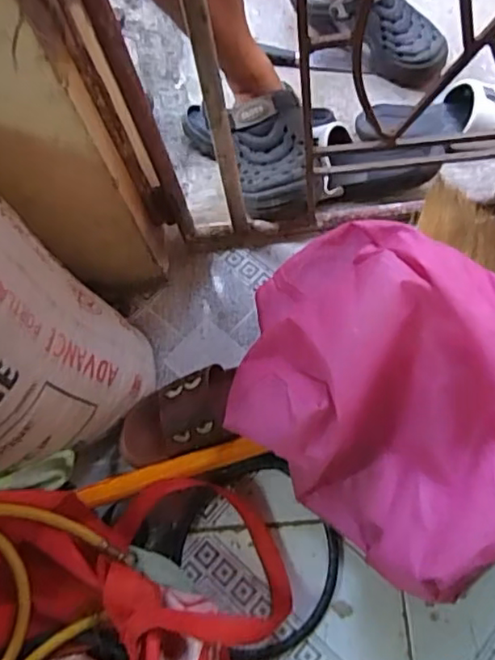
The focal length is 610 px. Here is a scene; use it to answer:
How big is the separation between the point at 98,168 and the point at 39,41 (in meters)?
0.146

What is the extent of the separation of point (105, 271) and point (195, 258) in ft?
0.386

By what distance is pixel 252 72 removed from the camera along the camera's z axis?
798mm

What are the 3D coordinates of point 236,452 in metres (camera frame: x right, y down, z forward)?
(-0.007, 0.129, 0.653)

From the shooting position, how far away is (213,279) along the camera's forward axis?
0.794m

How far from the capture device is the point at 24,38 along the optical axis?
0.458m

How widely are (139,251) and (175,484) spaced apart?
27.1 cm

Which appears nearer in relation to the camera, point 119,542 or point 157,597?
point 157,597

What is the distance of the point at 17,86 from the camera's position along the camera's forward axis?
496 mm

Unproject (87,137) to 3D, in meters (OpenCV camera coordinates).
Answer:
(-0.140, -0.174, 0.558)

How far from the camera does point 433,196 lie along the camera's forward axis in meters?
0.770

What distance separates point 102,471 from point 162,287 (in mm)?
241

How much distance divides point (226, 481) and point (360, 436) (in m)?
0.159

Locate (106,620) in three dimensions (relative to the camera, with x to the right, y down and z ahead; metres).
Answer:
(-0.125, 0.265, 0.581)

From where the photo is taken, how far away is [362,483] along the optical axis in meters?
0.611

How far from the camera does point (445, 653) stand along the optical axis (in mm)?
606

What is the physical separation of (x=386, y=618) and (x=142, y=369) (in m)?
0.376

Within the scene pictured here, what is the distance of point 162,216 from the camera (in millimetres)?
745

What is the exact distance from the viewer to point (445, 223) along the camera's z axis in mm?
756
